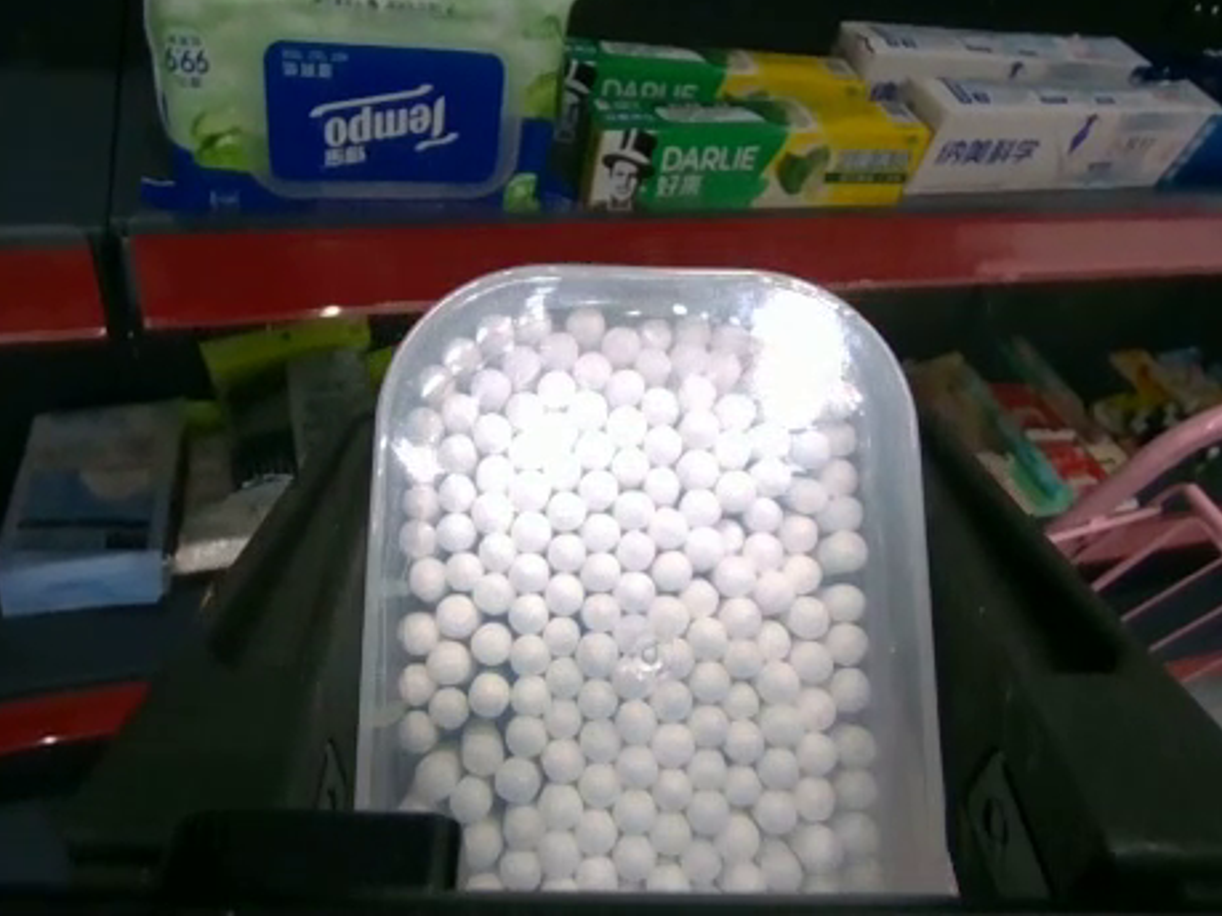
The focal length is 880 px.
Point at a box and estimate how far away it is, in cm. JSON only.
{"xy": [1026, 134], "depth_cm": 49.0}
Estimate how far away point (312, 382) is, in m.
0.775
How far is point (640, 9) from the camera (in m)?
0.654
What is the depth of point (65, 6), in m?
0.500
